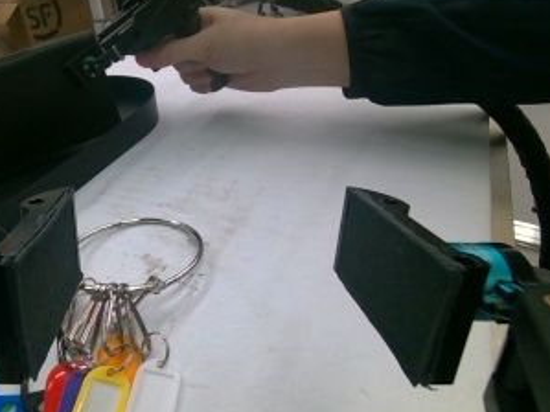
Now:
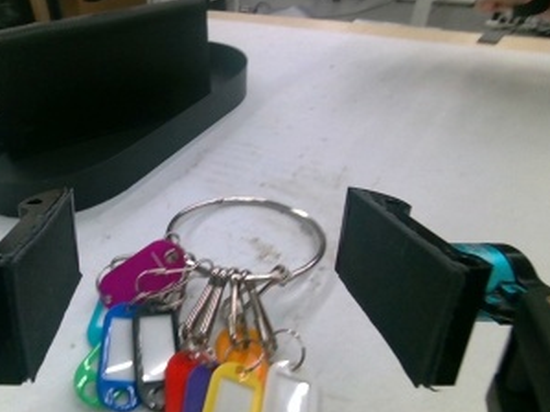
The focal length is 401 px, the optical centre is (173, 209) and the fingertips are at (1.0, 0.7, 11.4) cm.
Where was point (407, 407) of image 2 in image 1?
[254, 386]
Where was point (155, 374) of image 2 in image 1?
[39, 385]
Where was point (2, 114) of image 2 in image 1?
out of view
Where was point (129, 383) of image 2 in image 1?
[16, 396]
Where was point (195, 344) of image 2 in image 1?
[76, 354]
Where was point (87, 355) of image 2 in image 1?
out of view
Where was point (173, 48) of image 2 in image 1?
[75, 85]
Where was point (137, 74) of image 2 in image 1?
[44, 111]
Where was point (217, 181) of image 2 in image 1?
[121, 205]
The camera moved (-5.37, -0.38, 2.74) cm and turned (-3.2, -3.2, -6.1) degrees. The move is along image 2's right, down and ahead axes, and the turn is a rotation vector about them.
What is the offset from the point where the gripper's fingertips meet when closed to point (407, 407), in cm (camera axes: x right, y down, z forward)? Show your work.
Same point in image 1: (254, 386)
Lens distortion: small
With the camera's turn undone = (254, 386) rotated by (3.2, 3.2, 6.1) degrees = (257, 370)
Disparity in x = 257 - 407 = -150 px
Pixels from centre = 257 - 173 = 84 px
Depth = (focal length * move right - pixels from centre * move ahead) / disparity = (401 * (-5.37) - 84 * 2.74) / (-150) = (-2153.37 - 230.16) / (-150) = -2383.53 / (-150) = 15.9 cm
Right of the camera = (x - centre x) * depth / focal length = (407 - 173) * 15.9 / 401 = 9.3 cm
Down from the camera = (y - centre y) * depth / focal length = (407 - 209) * 15.9 / 401 = 7.9 cm
Offset = (right, down, depth) - fingertips = (9.3, 7.9, 15.9) - (1.0, 0.7, 11.4) = (8.3, 7.2, 4.5) cm
Between the fingers? no
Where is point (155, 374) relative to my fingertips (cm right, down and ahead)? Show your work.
Same point in image 1: (39, 385)
Lens distortion: small
With the camera's turn undone = (39, 385) rotated by (3.2, 3.2, 6.1) degrees = (50, 343)
Disparity in x = 50 - 155 = -105 px
Pixels from centre = 50 - 173 = -123 px
Depth = (focal length * move right - pixels from centre * move ahead) / disparity = (401 * (-5.37) - (-123) * 2.74) / (-105) = (-2153.37 - (-337.02)) / (-105) = -1816.35 / (-105) = 17.3 cm
Right of the camera = (x - centre x) * depth / focal length = (155 - 173) * 17.3 / 401 = -0.8 cm
Down from the camera = (y - centre y) * depth / focal length = (374 - 209) * 17.3 / 401 = 7.1 cm
Offset = (right, down, depth) - fingertips = (-0.8, 7.1, 17.3) - (1.0, 0.7, 11.4) = (-1.8, 6.4, 5.9) cm
Between the fingers? no
